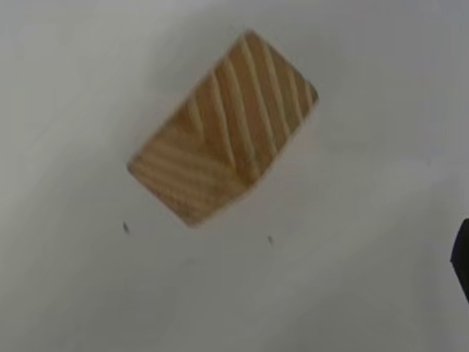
How long is the triangular block physically? No need to be exact. -> 0.05 metres
Exceeds 0.01 metres in width: the triangular block? Answer yes or no. -> Yes
